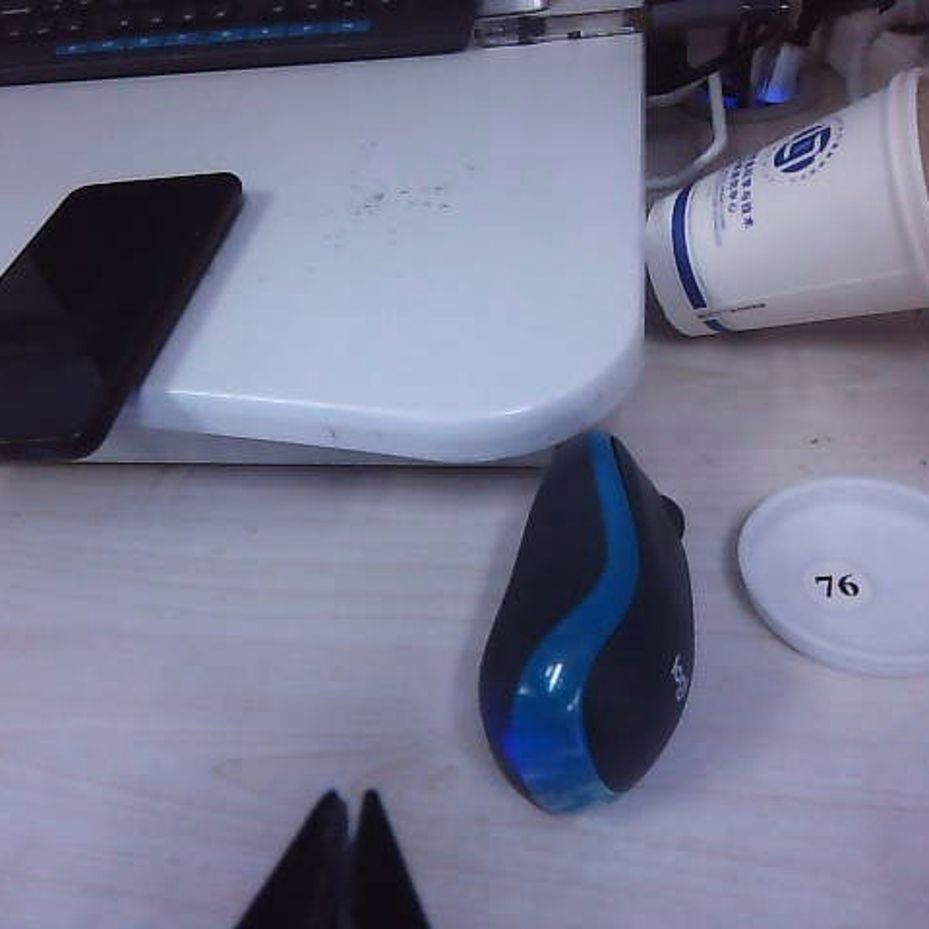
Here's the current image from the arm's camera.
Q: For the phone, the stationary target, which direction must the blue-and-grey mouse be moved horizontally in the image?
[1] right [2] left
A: 2
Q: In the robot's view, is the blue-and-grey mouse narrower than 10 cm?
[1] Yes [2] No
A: 1
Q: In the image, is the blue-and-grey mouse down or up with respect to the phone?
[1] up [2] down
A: 2
